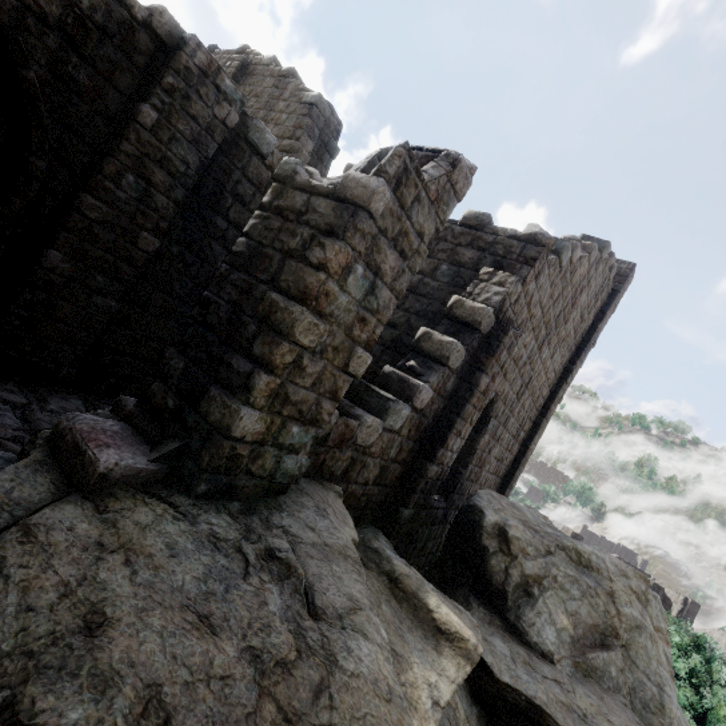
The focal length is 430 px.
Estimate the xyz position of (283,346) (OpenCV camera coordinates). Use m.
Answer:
(-0.69, -0.15, 3.69)

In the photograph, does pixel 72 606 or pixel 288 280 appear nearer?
pixel 72 606

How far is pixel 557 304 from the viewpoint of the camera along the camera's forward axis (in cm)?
1176

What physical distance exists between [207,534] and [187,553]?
0.30 metres

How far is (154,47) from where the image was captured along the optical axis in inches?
254

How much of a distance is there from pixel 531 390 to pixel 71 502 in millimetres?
13372

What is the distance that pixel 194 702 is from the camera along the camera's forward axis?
206 centimetres

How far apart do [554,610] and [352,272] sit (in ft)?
24.0

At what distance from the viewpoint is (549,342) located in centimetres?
1307

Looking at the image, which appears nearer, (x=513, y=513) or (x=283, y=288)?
(x=283, y=288)

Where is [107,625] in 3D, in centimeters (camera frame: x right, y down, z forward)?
(-129, 132, 218)

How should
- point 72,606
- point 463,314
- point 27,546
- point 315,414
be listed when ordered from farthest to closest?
1. point 463,314
2. point 315,414
3. point 27,546
4. point 72,606

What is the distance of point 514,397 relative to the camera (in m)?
12.7

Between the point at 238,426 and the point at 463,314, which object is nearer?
the point at 238,426

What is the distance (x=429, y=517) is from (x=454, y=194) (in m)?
8.53

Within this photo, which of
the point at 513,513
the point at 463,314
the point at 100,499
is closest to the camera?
the point at 100,499

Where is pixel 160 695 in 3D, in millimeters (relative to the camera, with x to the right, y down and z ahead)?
(-936, 1535, 2009)

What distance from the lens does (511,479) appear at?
53.3ft

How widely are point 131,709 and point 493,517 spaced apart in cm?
719

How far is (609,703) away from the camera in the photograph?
7051 mm

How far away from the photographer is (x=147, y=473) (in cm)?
352

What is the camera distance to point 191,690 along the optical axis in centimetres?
210

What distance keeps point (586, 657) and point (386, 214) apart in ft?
27.1
